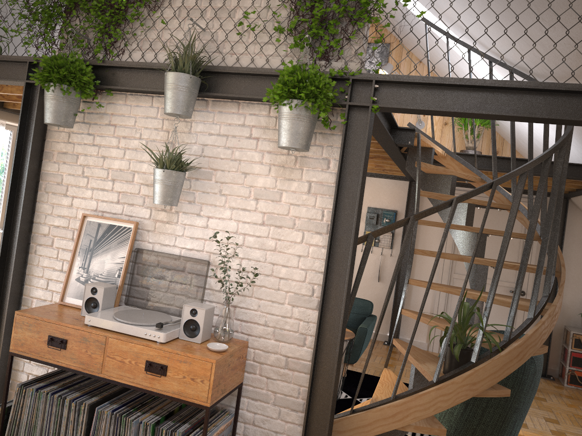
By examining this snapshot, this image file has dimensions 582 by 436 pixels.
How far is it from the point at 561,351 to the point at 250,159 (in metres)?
5.73

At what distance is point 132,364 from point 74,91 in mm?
1695

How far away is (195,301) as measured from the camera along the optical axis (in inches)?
118

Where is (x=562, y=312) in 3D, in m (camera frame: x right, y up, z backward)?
(3.58, -1.53, -6.65)

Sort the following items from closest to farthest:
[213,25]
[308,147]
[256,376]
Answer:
[308,147] < [256,376] < [213,25]

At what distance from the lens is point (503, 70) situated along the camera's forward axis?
478 centimetres

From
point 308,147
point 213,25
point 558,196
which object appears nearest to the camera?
point 308,147

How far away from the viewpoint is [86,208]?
3.30 meters

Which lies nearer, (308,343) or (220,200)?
(308,343)

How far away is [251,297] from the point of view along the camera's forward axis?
2925 millimetres

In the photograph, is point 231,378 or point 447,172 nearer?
point 231,378

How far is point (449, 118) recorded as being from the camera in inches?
283

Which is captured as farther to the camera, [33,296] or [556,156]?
[556,156]

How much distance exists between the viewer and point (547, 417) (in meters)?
5.07

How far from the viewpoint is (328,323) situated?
274 centimetres

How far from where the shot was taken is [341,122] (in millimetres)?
2727

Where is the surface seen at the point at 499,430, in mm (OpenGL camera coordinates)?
(1573, -1764, -3802)

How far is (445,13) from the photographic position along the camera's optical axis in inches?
190

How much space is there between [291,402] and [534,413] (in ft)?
11.7

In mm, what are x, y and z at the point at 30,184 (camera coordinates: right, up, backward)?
(-1744, 80, -3378)

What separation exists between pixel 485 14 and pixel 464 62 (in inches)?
62.6

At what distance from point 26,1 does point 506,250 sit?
11.6 feet

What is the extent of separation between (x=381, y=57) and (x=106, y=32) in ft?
16.5
